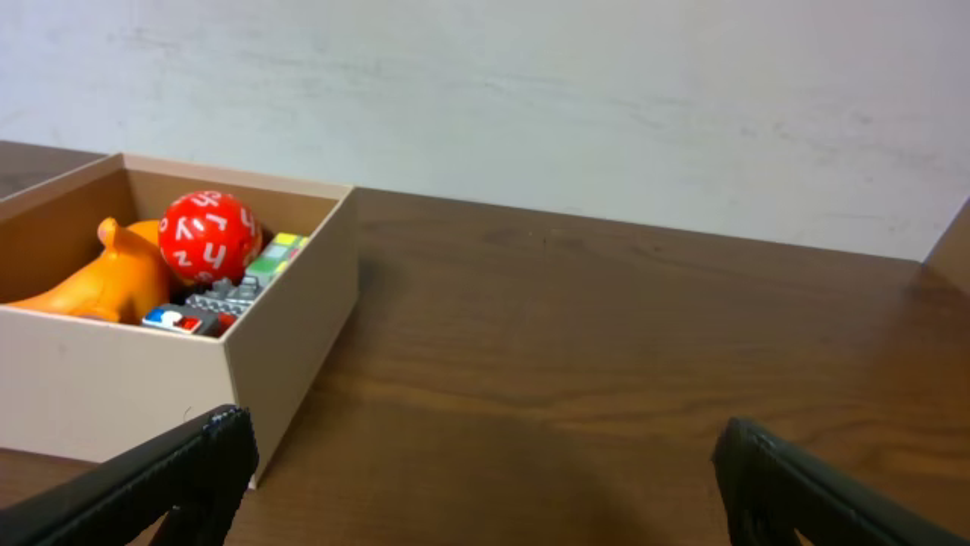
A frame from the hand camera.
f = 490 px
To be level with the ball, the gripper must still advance 0.222 metres.
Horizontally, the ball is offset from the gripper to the left.
